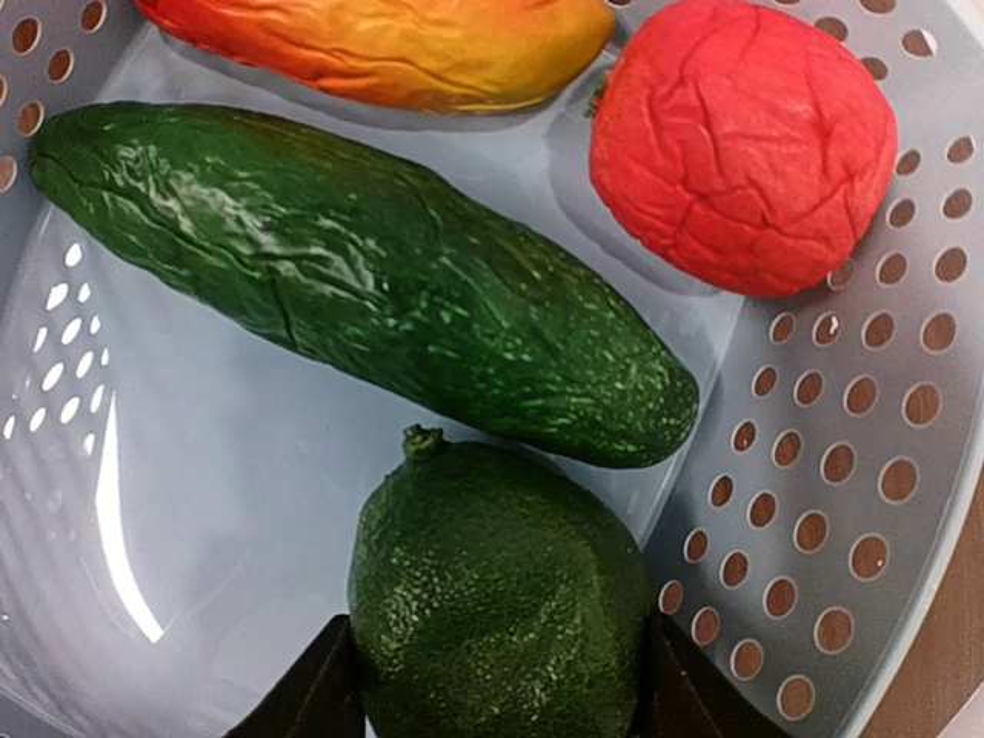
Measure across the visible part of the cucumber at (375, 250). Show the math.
Real span ~ 4.0 cm
Edge pixels: (328, 363), (413, 163)
Apparent span = sqrt((413 - 328)**2 + (363 - 163)**2) = 217 px
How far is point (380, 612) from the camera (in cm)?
7.8
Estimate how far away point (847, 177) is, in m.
0.075
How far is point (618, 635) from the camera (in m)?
0.077
